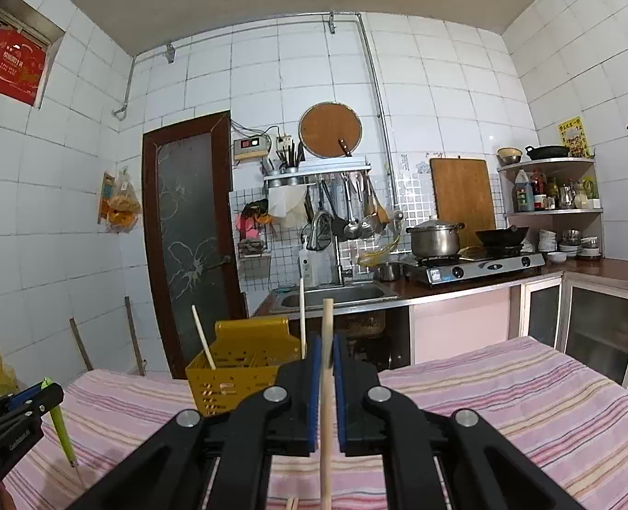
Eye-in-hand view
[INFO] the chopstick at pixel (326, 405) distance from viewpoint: 11.2 cm
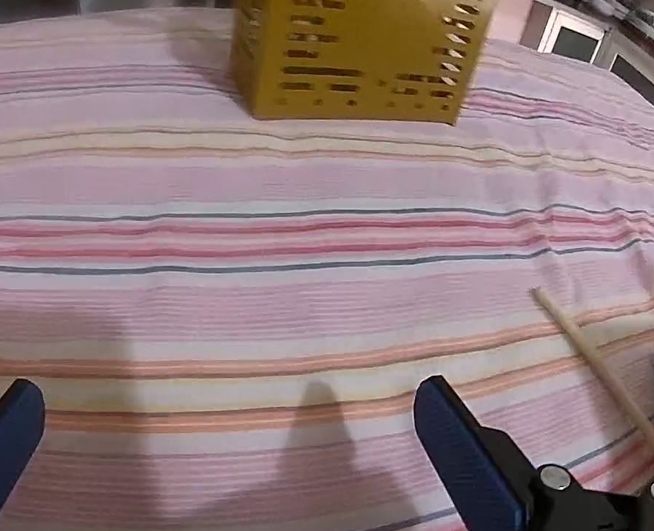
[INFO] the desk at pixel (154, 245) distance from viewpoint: 17.8 cm
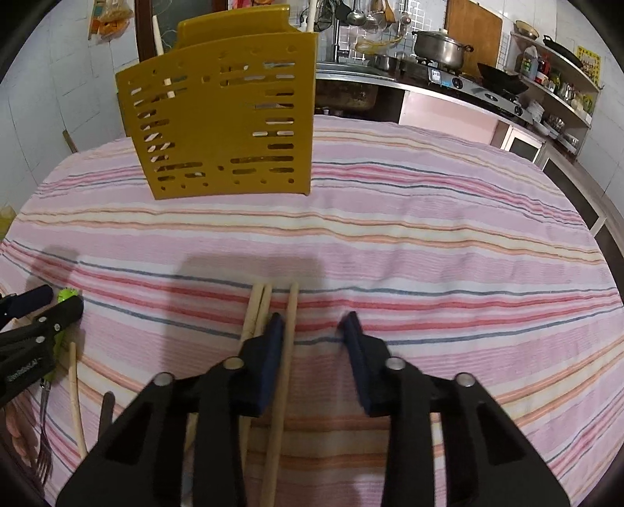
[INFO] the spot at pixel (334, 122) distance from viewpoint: 28.4 cm
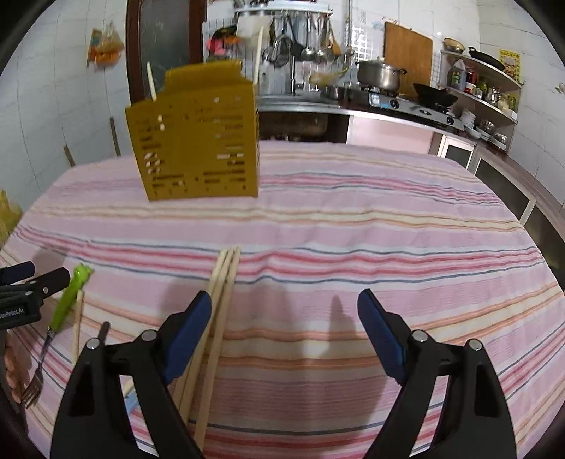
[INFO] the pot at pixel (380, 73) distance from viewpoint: 82.6 cm
